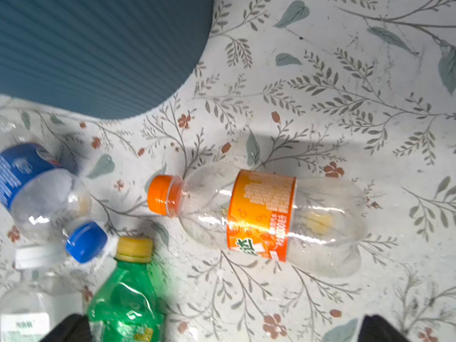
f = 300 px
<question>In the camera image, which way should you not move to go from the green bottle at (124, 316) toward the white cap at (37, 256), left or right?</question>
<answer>right</answer>
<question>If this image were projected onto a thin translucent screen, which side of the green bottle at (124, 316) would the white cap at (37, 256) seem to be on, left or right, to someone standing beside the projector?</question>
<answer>left</answer>
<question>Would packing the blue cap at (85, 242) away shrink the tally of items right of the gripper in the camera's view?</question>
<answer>no</answer>
